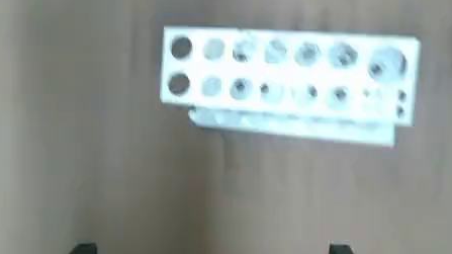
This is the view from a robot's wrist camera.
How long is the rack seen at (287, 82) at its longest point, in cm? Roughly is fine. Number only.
22
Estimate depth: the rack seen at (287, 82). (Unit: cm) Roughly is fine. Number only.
34
